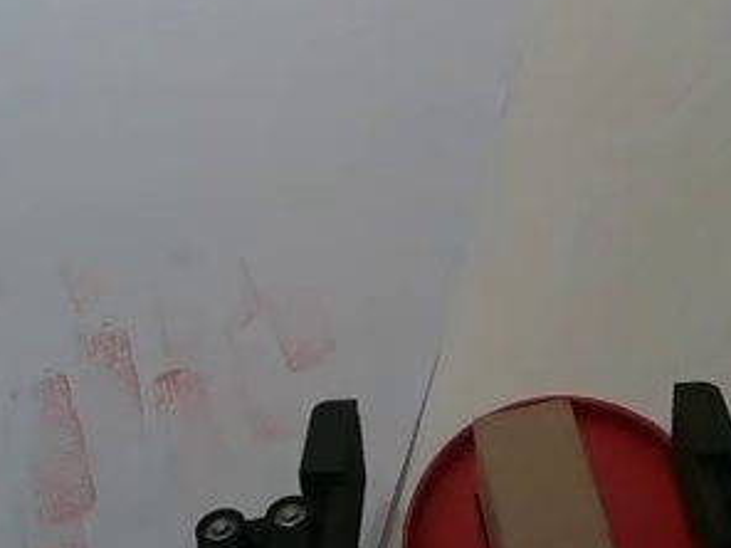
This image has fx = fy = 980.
Checking: how far is the stamp near (x=554, y=522) from my camera right now? A rough figure will do. Use a full sentence. The picture puts the stamp near (x=554, y=522) at a depth of 16 cm.
What's nearer the camera in this picture, the spot at pixel (x=137, y=359) or the spot at pixel (x=416, y=62)? Use a full sentence. Checking the spot at pixel (x=137, y=359) against the spot at pixel (x=416, y=62), the one with less depth is the spot at pixel (x=137, y=359).
Depth-wise, the spot at pixel (x=408, y=11) or the spot at pixel (x=35, y=539): which comes first? Use a full sentence. Of the two, the spot at pixel (x=408, y=11) and the spot at pixel (x=35, y=539), the one nearest the camera is the spot at pixel (x=35, y=539).
Q: distance between the spot at pixel (x=416, y=62) and the stamp near (x=554, y=522)? A rough figure will do. Use a full sentence. The 3D distance between the spot at pixel (x=416, y=62) and the stamp near (x=554, y=522) comes to 19 cm.
